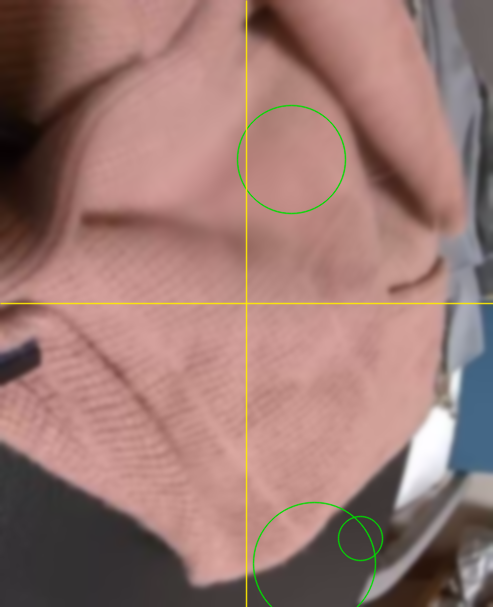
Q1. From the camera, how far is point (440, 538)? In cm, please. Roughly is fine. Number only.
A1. 110

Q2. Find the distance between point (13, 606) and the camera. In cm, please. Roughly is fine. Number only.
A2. 14

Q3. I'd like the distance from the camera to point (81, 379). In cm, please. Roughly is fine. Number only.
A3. 11

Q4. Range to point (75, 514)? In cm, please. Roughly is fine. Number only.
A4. 16

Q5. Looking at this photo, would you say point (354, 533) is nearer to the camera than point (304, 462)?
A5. No

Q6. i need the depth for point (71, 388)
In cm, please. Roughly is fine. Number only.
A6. 11

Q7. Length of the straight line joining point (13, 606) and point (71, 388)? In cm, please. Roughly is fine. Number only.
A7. 12

